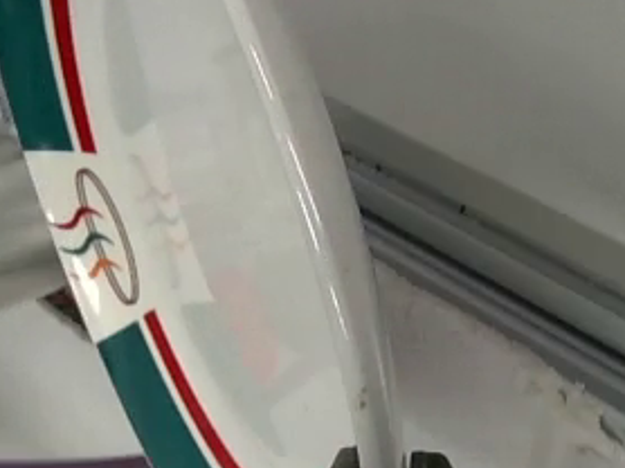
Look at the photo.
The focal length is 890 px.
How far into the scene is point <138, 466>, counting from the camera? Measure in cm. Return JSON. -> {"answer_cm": 43}
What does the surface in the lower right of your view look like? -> It is a pale, whitish surface with some small bits of dirt or debris on it.
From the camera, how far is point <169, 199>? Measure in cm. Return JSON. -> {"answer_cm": 21}
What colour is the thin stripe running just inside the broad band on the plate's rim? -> The thin stripe is red.
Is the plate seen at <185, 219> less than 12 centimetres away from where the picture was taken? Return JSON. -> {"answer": false}
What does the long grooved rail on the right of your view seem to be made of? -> It seems to be made of grey metal, though I can't be certain from the photo.
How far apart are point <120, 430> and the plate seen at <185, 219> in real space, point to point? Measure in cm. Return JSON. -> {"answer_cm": 25}
